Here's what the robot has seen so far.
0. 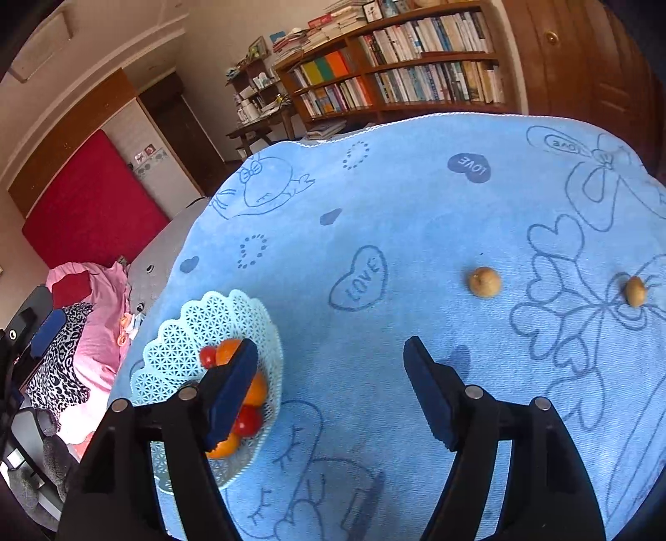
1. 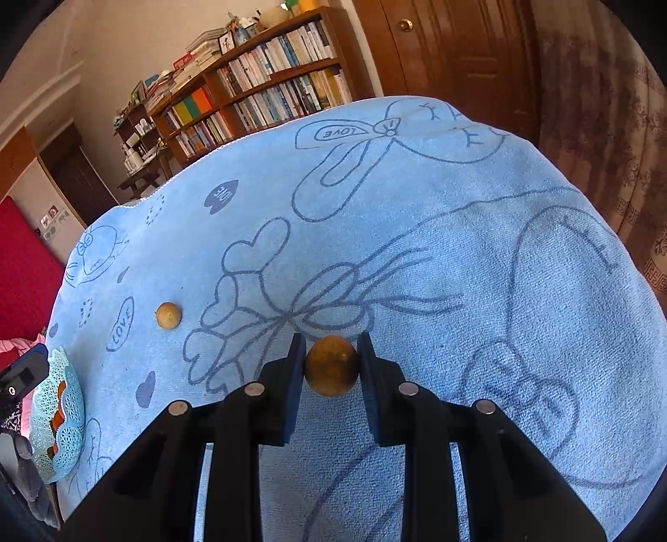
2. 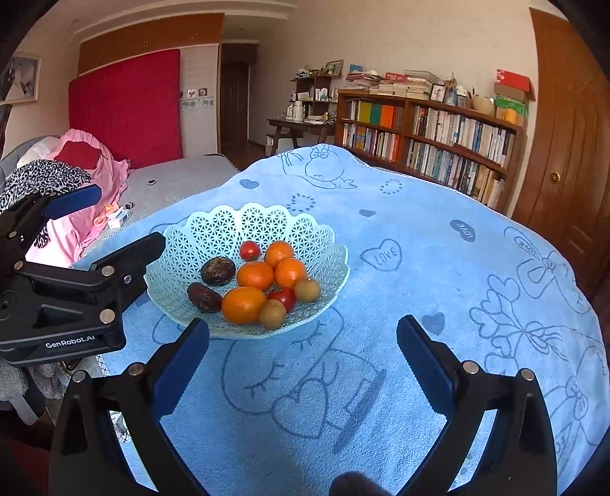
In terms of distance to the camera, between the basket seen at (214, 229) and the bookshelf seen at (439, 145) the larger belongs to the bookshelf.
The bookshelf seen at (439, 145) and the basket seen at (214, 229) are 150 cm apart.
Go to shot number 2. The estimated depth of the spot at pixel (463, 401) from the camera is 5 cm.
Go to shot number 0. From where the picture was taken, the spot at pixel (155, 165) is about 272 cm away.
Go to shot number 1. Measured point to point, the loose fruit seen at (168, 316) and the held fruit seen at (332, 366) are 18 cm apart.
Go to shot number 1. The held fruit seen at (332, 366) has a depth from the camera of 11 cm.
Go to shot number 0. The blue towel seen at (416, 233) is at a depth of 27 cm.
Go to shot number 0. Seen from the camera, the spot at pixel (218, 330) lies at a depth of 27 cm.
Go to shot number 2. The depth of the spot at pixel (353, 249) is 34 cm.
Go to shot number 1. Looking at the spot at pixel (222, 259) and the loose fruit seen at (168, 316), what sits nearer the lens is the loose fruit seen at (168, 316).
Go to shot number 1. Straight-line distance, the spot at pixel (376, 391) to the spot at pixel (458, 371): 6 cm.
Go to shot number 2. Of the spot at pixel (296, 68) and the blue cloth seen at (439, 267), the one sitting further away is the spot at pixel (296, 68).
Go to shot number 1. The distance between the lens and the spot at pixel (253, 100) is 118 cm.
